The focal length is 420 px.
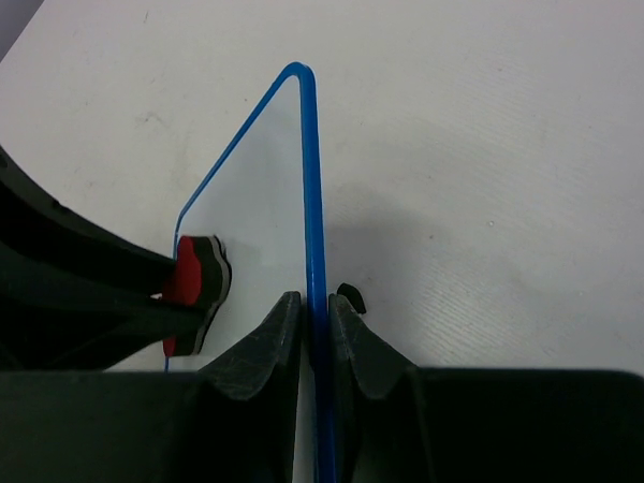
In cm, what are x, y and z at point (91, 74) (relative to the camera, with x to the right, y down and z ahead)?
(-25.6, -18.6, 46.2)

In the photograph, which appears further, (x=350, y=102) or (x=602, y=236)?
(x=350, y=102)

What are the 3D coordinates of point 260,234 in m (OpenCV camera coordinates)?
(-0.028, -0.003, 0.194)

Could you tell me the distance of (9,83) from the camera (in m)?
0.516

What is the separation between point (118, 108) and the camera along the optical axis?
431mm

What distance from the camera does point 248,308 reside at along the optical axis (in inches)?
7.71

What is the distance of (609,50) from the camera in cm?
27.8

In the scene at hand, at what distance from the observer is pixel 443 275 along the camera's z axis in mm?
275

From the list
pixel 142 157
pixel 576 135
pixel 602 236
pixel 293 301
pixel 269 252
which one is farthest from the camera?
pixel 142 157

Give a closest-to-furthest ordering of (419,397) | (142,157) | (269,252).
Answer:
(419,397)
(269,252)
(142,157)

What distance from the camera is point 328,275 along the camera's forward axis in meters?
0.302

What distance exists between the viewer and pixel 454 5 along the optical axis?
328 millimetres

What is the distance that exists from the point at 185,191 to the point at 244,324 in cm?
20.8

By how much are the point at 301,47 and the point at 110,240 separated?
0.249 m

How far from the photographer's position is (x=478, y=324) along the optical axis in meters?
0.260

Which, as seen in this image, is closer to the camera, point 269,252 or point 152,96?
point 269,252

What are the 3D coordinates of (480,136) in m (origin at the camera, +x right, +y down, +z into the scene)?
(0.109, -0.072, 0.293)

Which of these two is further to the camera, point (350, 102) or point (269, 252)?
point (350, 102)

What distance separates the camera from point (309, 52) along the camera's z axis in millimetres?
364

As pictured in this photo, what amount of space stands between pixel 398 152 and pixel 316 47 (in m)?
0.130

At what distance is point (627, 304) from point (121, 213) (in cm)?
39.4

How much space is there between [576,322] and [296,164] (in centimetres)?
19.1
